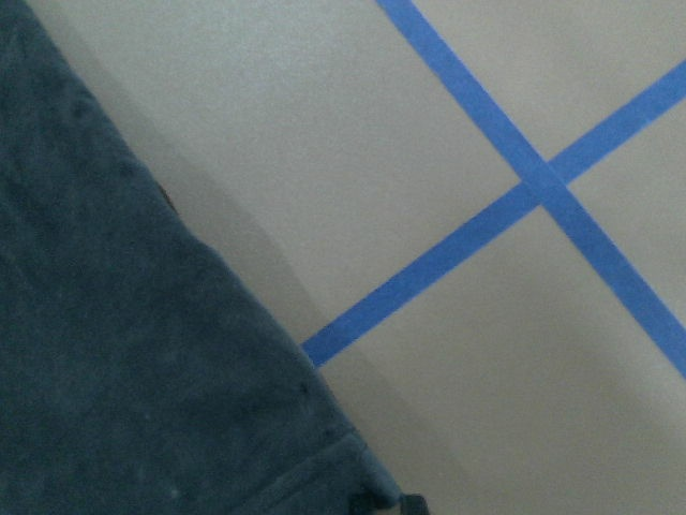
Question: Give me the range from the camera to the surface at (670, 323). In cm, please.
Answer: 15.7 centimeters

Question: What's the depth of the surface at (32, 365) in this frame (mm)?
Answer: 179 millimeters

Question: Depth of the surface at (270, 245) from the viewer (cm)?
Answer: 17.7 centimeters

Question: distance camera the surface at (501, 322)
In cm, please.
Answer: 16.4 centimeters

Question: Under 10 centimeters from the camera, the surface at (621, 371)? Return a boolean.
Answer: false

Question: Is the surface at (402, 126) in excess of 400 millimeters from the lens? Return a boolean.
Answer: false

